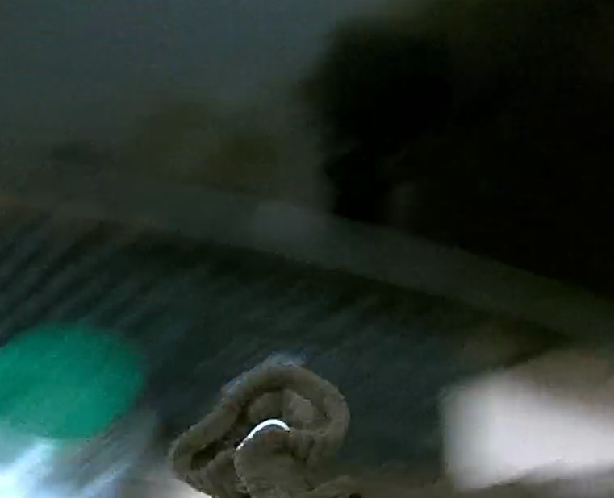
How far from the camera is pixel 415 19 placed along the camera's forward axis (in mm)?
258

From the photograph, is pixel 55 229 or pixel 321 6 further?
pixel 55 229

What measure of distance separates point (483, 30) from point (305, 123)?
0.309 feet

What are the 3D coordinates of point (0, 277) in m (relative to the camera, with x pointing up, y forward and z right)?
(-0.010, 0.302, -0.168)

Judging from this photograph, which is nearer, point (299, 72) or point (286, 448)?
point (286, 448)

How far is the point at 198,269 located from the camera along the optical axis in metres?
0.334

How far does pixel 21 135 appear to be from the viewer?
0.970 ft

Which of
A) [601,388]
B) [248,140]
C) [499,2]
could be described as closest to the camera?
[499,2]

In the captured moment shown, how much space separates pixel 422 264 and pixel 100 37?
197 mm

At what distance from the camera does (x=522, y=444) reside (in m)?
0.346

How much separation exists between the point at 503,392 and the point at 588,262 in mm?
141

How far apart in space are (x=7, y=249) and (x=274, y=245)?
0.155 metres

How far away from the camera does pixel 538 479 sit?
0.319 m

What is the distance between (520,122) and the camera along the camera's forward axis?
0.269 metres

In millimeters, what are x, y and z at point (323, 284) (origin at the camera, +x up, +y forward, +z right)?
(-20, 344, 9)

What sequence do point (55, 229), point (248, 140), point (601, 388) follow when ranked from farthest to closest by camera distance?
point (601, 388) > point (55, 229) > point (248, 140)

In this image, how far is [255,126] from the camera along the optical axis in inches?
11.22

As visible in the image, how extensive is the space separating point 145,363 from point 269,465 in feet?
0.631

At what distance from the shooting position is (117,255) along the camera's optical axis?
32.9 centimetres

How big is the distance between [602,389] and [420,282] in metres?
0.228

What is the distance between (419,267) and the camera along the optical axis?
0.302 metres

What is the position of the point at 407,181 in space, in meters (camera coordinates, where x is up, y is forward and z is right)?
(0.033, 0.287, 0.048)
